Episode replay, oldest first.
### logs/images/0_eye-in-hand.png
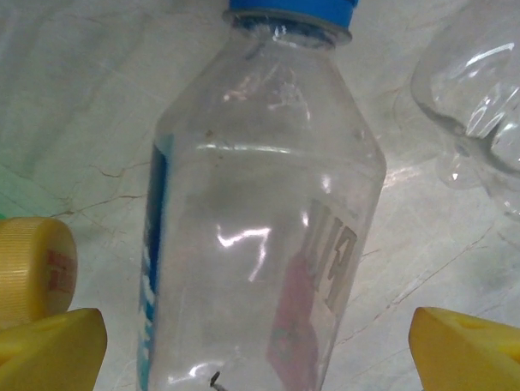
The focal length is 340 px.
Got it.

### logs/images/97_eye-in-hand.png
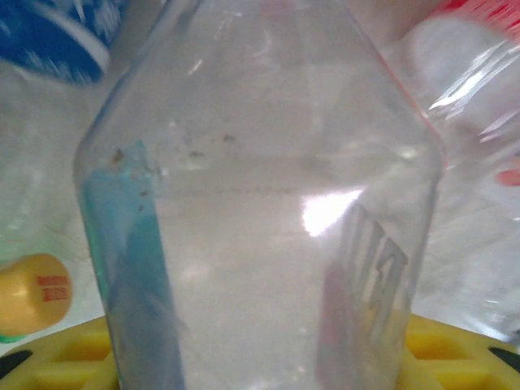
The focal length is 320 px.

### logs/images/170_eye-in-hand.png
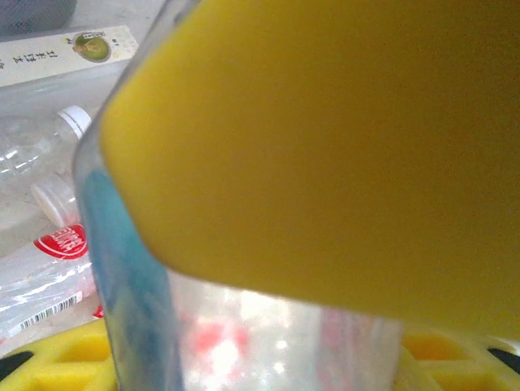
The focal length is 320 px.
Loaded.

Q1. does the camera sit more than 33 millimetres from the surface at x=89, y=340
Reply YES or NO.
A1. YES.

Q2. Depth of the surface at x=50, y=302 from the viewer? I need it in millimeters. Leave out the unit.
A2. 214

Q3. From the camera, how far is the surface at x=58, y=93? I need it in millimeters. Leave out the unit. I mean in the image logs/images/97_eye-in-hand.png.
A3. 136

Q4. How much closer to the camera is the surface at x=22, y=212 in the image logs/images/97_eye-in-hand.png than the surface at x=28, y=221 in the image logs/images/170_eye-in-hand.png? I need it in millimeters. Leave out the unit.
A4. 110

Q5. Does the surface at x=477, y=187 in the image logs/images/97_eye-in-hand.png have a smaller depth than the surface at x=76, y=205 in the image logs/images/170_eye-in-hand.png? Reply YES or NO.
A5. YES.

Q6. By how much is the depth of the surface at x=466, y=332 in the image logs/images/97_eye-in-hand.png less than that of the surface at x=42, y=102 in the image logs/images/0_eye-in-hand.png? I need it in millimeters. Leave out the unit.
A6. 35

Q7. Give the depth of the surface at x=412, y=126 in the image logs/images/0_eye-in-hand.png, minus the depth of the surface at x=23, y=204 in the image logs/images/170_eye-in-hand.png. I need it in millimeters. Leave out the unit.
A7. -134

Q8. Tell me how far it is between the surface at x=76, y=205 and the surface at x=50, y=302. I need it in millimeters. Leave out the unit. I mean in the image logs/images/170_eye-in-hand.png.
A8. 70

